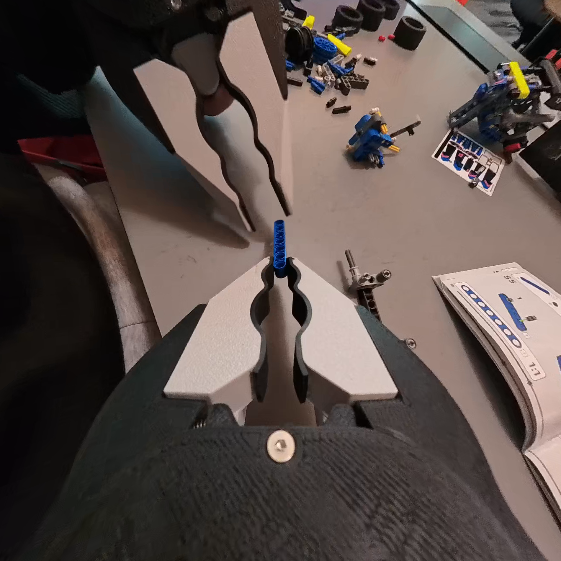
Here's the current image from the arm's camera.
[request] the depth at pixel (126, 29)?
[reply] 117mm
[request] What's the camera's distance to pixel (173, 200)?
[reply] 182mm
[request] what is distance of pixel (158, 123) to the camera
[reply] 133mm
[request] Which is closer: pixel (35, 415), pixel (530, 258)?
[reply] pixel (35, 415)
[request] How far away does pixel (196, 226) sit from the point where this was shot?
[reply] 178mm
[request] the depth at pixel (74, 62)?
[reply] 183mm
